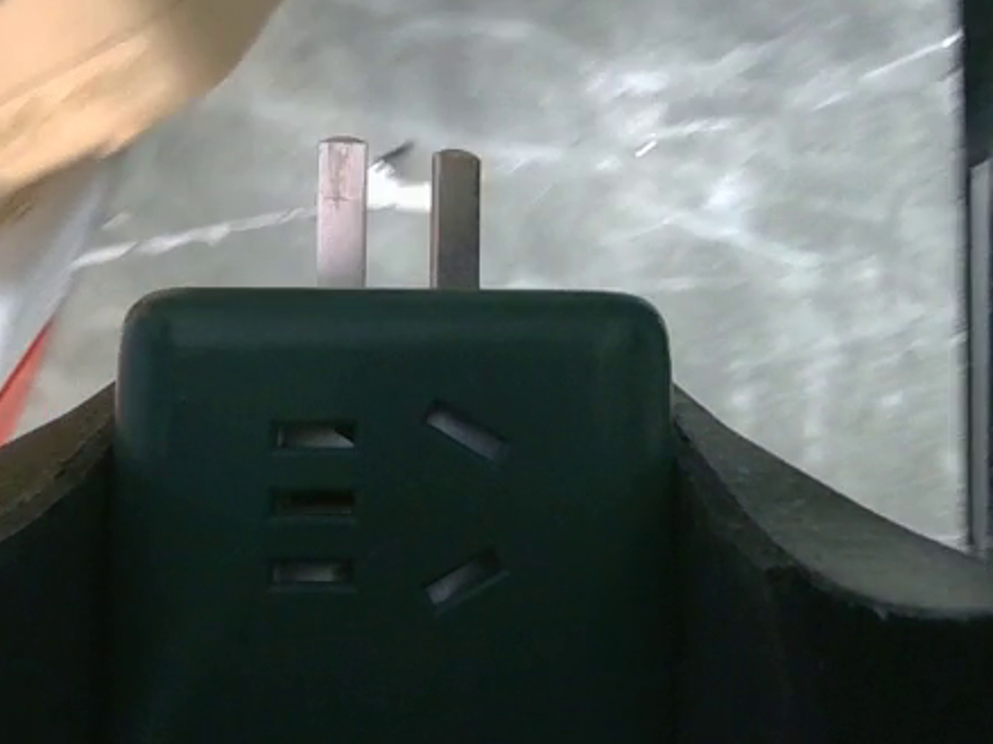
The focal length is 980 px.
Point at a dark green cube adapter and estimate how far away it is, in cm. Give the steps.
Pixel: (396, 598)
Edges: (116, 535), (672, 535)
Apparent span = 672 - 116 = 556 px
Physical span ≈ 5.4 cm
Depth = focal length × physical span / apparent span = 980 × 5.4 / 556 = 9.5 cm
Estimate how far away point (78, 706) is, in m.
0.09
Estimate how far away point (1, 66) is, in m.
0.15
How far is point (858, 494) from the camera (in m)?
0.27
